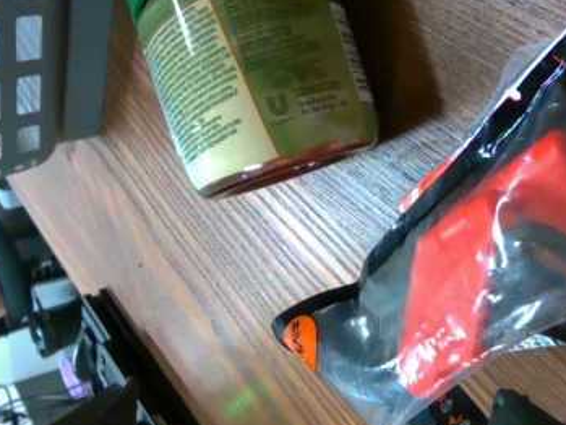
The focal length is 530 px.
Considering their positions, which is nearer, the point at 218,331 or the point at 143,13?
the point at 143,13

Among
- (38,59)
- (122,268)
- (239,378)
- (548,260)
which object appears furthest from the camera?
(122,268)

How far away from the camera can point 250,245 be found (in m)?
0.27

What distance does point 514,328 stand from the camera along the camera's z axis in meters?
0.10

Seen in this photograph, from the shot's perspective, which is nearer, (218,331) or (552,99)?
(552,99)

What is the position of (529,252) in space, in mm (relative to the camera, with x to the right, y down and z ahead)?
(51, 8, 105)

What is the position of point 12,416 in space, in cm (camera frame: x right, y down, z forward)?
(-78.8, 59.5, 155.6)

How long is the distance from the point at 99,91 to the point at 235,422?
23.0 cm

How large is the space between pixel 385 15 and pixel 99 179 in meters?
0.28

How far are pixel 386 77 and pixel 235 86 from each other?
61mm

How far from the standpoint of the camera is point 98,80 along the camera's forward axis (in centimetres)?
33.8

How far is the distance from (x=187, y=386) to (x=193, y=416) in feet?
0.08

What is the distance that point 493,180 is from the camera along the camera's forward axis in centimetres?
11.4

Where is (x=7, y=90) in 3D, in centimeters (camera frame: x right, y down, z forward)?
(-14.9, -6.6, 29.2)

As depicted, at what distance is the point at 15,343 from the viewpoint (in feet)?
8.70

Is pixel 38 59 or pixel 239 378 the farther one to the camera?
pixel 239 378

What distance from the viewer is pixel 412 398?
4.75 inches

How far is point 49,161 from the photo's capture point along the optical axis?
0.47 meters

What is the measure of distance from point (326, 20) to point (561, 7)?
63mm

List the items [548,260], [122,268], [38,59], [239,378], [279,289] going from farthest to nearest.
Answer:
1. [122,268]
2. [239,378]
3. [38,59]
4. [279,289]
5. [548,260]

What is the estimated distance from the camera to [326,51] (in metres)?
0.15

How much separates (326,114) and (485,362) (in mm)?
77

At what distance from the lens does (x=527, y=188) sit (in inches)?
4.26
